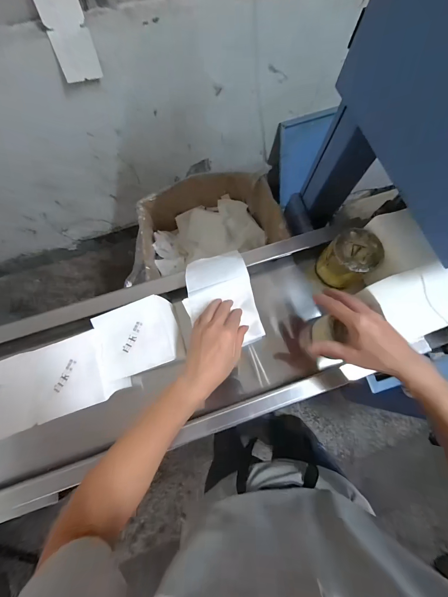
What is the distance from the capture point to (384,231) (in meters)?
0.485

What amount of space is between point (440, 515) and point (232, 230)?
5.028 ft

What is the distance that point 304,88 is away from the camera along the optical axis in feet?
3.533

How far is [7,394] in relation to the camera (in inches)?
16.20

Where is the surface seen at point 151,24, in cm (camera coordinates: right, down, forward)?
(-21.4, -80.9, 76.6)

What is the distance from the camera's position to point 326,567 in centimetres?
27.2

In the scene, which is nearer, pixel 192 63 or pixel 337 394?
pixel 192 63

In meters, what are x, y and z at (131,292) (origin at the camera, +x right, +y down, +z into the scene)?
(-0.182, -0.011, 0.509)

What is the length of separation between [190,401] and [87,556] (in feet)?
0.605

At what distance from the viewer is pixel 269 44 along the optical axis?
94.2cm

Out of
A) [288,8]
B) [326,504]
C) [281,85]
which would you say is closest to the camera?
[326,504]

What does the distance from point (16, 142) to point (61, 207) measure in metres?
0.330

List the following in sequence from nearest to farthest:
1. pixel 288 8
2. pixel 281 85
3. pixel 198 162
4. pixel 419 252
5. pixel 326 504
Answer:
1. pixel 326 504
2. pixel 419 252
3. pixel 288 8
4. pixel 281 85
5. pixel 198 162

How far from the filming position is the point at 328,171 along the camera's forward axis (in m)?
0.641

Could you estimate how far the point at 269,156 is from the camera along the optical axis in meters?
1.316

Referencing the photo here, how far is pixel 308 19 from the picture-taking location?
0.914m

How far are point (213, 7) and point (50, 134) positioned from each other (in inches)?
32.69

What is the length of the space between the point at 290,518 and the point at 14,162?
4.991 feet

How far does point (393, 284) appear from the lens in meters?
0.485

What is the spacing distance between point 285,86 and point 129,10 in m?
0.613

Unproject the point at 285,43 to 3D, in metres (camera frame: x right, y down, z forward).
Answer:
(0.226, -0.943, 0.956)

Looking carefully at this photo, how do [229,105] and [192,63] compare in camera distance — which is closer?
[192,63]

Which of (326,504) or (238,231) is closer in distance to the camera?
(326,504)
